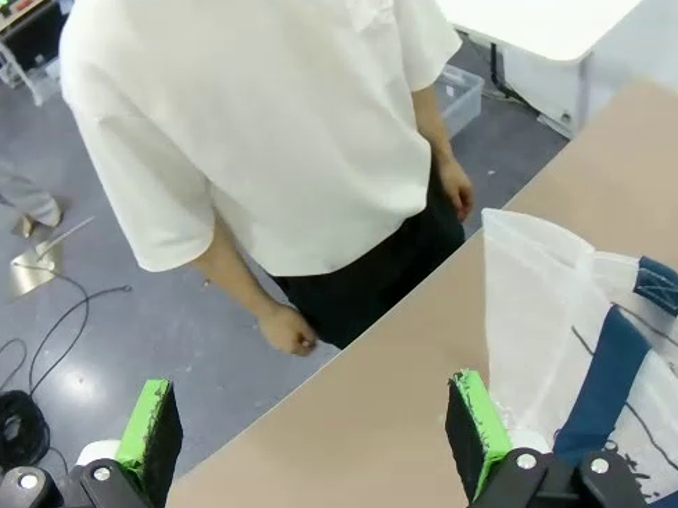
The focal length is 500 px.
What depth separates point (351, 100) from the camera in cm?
51.6

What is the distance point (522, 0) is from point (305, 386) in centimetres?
91.2

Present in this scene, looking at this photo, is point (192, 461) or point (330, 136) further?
point (192, 461)

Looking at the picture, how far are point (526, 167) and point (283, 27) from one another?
5.188ft

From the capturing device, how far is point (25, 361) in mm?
1846

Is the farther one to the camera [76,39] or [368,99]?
[368,99]

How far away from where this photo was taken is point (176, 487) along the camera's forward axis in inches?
21.23

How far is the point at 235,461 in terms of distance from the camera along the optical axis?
544 mm

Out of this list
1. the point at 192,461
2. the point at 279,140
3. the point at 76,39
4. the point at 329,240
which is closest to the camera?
the point at 76,39

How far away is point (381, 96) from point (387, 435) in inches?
14.71

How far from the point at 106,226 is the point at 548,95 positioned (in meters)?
2.04

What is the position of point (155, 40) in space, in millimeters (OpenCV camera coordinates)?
(-157, -184, 388)

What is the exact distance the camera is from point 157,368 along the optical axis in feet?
5.54

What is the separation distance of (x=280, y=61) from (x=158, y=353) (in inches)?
59.56

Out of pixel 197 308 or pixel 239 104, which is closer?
pixel 239 104

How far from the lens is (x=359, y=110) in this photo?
52.9 cm

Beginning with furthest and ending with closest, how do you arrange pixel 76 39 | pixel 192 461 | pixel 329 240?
pixel 192 461 → pixel 329 240 → pixel 76 39

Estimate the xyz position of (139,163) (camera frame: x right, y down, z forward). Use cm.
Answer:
(-19.1, -8.7, 45.1)

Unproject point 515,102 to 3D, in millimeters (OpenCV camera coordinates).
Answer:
(765, -648, 2014)

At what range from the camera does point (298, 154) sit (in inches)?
20.23

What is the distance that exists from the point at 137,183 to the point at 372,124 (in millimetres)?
262

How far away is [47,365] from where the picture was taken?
180.6cm

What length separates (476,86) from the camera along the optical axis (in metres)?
1.89
